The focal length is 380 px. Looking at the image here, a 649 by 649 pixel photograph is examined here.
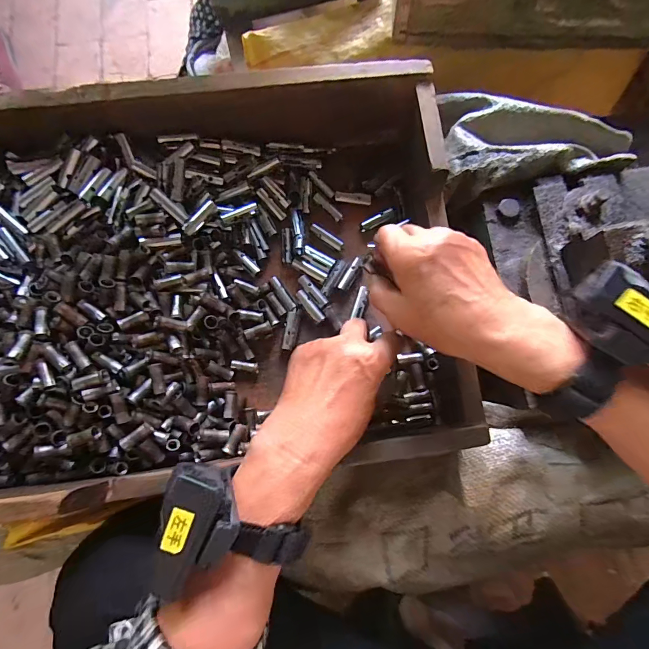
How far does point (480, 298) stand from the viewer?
0.820 feet

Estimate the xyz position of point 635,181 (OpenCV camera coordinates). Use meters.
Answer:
(0.300, -0.138, 0.369)

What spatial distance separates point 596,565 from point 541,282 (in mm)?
704

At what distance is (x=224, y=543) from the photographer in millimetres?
226

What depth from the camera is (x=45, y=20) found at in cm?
100.2

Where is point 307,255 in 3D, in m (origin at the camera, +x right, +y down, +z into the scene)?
(-0.016, -0.068, 0.378)

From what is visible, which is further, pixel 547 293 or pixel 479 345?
pixel 547 293

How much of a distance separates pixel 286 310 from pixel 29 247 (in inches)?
9.01

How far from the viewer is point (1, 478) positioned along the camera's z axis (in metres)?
0.318

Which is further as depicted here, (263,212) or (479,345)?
(263,212)

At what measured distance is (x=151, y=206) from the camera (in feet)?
1.114

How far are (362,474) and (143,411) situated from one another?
206 millimetres

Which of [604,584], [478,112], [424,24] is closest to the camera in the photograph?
[478,112]

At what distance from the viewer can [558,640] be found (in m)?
0.531

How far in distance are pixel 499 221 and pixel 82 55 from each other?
1156 millimetres

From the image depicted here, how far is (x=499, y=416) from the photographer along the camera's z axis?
37.1 cm

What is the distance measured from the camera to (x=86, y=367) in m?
0.305

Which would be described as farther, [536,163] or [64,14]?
[64,14]

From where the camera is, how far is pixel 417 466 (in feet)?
1.196

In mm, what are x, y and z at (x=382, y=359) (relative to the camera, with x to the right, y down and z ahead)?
(43, 26, 283)

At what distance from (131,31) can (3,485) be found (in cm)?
112.0

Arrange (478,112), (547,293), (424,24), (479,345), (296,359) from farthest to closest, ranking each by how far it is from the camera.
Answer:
(424,24), (478,112), (547,293), (296,359), (479,345)

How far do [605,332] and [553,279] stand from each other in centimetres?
13.5
